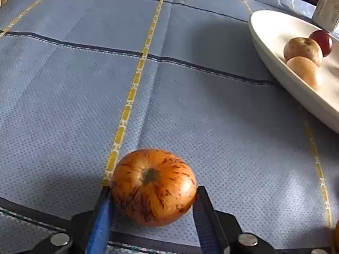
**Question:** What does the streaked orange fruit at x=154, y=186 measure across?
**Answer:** Around 3.9 cm, I'd say.

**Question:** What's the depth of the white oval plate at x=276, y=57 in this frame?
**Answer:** 18.8 cm.

